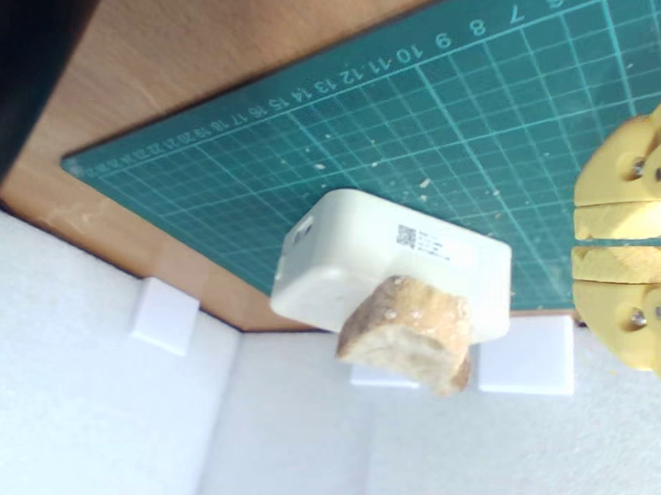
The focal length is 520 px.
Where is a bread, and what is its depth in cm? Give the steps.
Location: (407, 330)
Edge pixels: (354, 311), (467, 351)
Size in pixels = √((467 - 354)² + (351 - 311)²) = 120 px
Real size ≈ 7.5 cm
Distance from the camera = focal length × real size / size in pixels = 520 × 7.5 / 120 = 32.5 cm
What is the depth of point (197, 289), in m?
0.60
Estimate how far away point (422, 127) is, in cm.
27.1
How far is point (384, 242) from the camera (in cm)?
33.0
